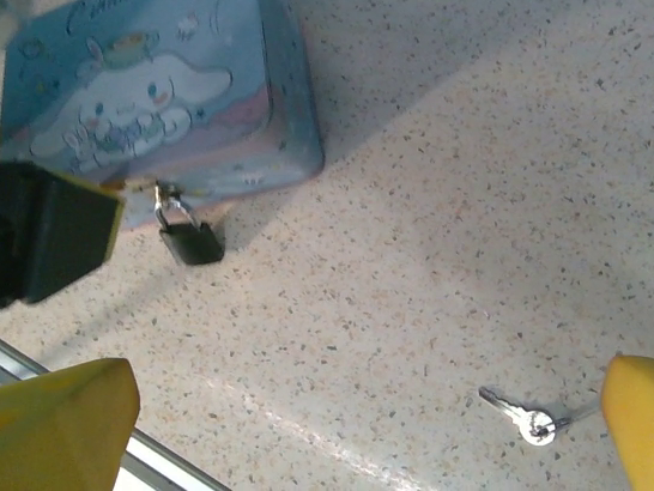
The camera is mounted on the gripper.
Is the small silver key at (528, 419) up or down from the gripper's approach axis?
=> down
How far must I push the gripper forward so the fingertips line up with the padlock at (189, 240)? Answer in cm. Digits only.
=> 17.2
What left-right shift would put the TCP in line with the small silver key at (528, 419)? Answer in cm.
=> 8.2 to the right
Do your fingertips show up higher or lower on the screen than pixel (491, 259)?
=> lower
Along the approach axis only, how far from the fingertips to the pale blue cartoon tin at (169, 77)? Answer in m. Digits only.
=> 0.183
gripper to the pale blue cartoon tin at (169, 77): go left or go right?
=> left
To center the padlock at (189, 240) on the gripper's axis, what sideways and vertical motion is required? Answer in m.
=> 0.104 to the left, 0.067 down
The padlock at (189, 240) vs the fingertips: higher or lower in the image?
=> higher
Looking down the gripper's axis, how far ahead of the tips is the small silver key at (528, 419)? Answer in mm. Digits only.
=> 93
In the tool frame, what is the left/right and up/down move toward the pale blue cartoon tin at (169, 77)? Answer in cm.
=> 10.3 to the left, 2.5 up
